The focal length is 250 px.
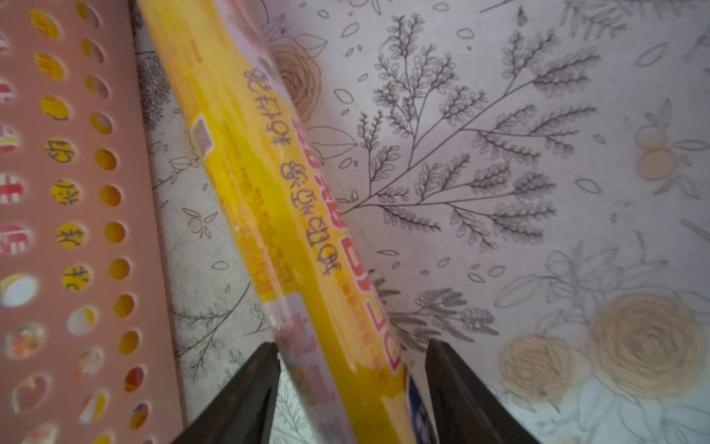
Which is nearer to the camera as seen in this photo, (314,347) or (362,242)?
(314,347)

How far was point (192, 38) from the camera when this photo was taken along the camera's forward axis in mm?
84

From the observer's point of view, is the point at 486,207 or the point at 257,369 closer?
the point at 257,369

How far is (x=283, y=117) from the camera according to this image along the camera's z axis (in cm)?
8.7

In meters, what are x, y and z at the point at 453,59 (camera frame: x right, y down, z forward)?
(0.043, -0.063, 0.105)

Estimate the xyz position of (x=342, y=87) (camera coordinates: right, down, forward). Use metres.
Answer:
(-0.004, -0.055, 0.112)

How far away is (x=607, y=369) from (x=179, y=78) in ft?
0.627

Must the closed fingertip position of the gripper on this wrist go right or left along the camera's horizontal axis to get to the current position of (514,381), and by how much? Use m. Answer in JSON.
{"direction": "right", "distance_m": 0.067}

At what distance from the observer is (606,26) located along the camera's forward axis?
9.8 centimetres

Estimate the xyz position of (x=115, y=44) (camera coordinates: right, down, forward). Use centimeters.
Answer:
(-10.8, -7.5, 11.4)

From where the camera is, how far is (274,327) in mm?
85

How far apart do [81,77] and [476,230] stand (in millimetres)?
169

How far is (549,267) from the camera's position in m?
0.101

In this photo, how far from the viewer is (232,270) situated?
119 mm

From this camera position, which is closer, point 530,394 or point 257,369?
point 257,369

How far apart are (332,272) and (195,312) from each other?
85 mm

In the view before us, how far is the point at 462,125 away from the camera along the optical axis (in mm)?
105

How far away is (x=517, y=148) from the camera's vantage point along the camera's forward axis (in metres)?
0.102

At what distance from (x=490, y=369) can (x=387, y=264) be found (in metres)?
0.059

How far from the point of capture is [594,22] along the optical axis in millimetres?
99

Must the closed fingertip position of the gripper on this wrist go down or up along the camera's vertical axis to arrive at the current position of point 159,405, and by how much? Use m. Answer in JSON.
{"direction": "down", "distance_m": 0.027}

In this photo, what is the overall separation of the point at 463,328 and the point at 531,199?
5.7cm

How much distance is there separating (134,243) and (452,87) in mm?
152

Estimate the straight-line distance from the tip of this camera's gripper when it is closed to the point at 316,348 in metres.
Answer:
0.023

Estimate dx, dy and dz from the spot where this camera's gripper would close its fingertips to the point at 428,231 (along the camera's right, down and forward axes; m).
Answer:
(0.033, -0.046, 0.012)
